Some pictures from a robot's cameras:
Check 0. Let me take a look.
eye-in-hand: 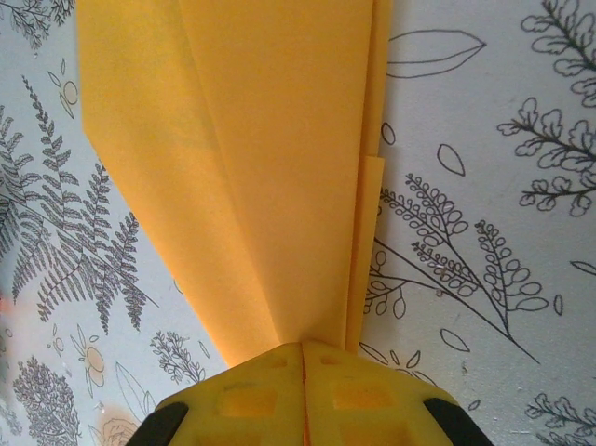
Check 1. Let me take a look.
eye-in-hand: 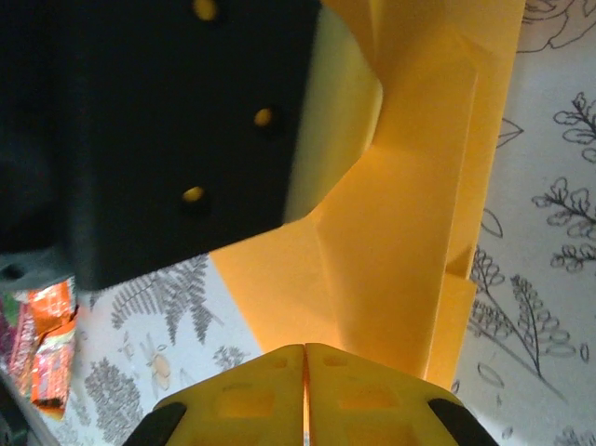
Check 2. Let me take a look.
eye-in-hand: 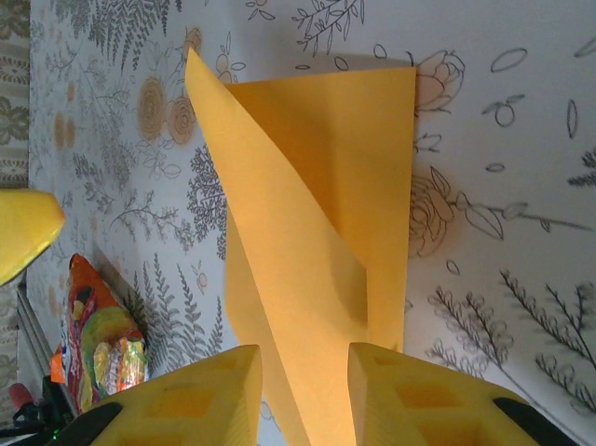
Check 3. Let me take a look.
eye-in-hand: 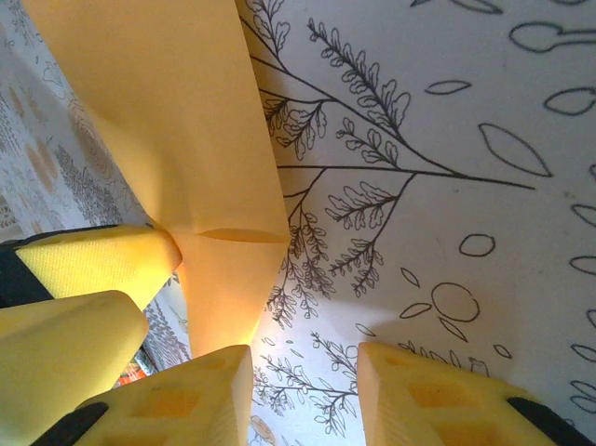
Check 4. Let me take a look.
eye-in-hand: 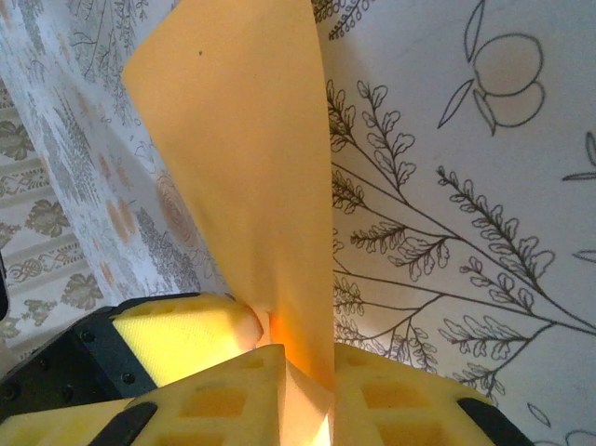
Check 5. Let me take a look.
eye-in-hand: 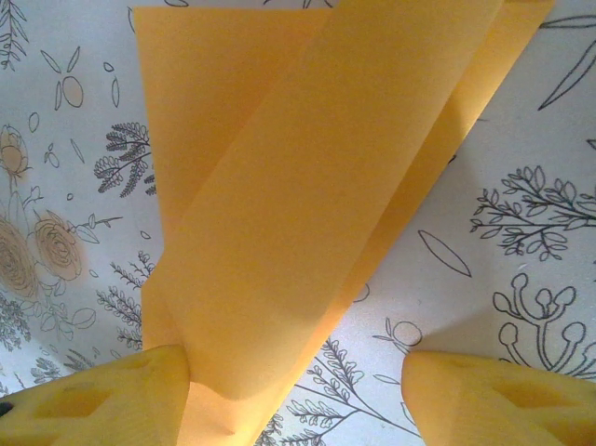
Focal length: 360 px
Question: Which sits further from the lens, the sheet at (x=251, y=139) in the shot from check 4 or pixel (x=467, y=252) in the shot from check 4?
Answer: sheet at (x=251, y=139) in the shot from check 4

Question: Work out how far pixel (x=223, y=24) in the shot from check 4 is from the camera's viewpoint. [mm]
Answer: 93

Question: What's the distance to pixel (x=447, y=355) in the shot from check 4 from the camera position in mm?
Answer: 83

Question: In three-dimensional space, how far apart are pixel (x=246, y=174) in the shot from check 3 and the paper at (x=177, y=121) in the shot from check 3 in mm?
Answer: 28

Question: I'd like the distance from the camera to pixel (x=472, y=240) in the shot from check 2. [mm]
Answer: 101

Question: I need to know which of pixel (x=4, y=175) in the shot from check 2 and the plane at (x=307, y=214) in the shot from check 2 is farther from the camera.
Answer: pixel (x=4, y=175) in the shot from check 2

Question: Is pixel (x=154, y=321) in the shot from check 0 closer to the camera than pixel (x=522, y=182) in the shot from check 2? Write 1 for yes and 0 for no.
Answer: 0

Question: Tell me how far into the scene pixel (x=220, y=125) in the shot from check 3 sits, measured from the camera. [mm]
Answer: 93

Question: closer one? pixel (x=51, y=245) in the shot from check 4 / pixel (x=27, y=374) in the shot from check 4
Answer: pixel (x=27, y=374) in the shot from check 4

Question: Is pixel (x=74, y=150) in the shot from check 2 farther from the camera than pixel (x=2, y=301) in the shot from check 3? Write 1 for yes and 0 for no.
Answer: 1

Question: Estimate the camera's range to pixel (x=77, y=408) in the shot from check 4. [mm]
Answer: 100

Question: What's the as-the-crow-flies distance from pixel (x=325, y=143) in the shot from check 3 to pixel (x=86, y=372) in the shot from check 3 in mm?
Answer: 78

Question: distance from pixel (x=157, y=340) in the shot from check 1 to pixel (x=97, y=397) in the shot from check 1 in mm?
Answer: 82

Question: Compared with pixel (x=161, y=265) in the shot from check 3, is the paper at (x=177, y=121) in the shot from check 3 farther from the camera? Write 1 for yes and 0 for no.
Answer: 0

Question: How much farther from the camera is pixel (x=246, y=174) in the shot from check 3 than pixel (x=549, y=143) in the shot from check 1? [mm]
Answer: 22

